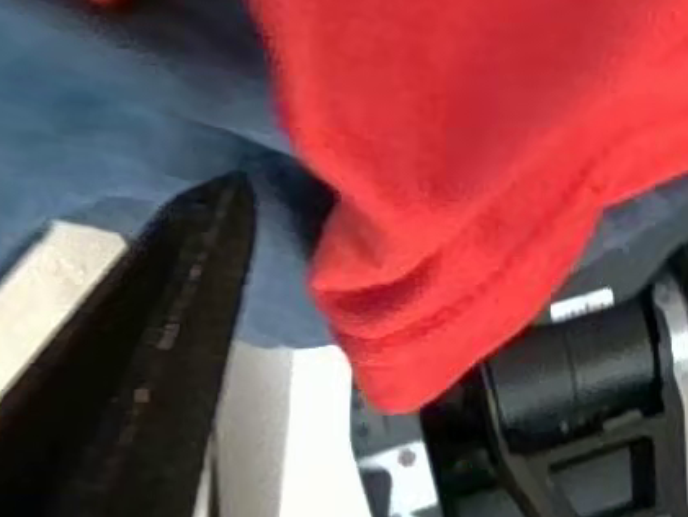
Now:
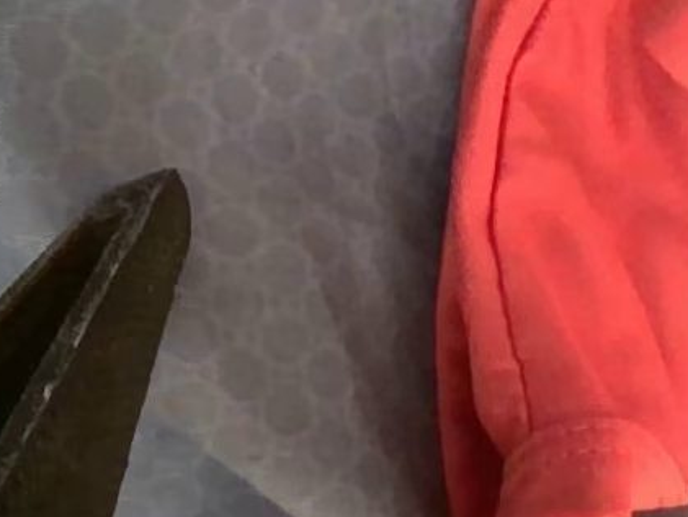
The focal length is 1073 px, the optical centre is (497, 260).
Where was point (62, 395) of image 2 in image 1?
on the gripper
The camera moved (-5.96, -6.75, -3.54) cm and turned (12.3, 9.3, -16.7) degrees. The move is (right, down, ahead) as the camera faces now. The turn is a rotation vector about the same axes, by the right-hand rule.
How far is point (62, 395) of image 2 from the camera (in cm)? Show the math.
Same point in image 1: it moves with the camera, so can't triangulate
Depth ≈ 9.3 cm
